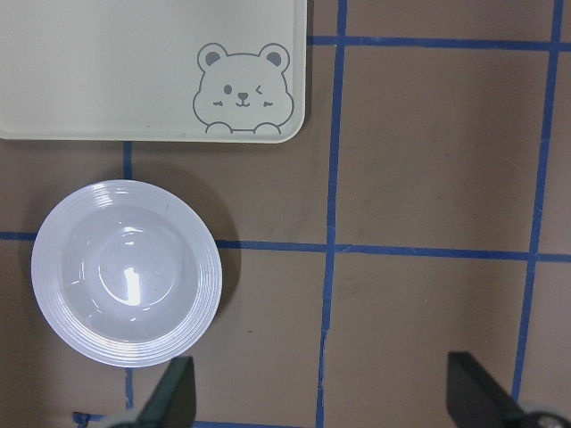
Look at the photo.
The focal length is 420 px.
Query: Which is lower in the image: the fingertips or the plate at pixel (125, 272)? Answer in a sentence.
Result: The fingertips are lower in the image.
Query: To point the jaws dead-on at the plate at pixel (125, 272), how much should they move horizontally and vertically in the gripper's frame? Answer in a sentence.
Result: Shift 0.211 metres left and 0.052 metres down.
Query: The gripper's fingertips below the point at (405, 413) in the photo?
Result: No.
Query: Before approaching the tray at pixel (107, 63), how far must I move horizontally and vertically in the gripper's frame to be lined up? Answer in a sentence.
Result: Shift 0.219 metres left and 0.194 metres up.
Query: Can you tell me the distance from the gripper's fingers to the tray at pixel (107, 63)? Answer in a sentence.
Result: I'd put it at 0.447 metres.
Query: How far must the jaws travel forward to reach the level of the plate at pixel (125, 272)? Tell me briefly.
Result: 0.343 metres from the fingertips.
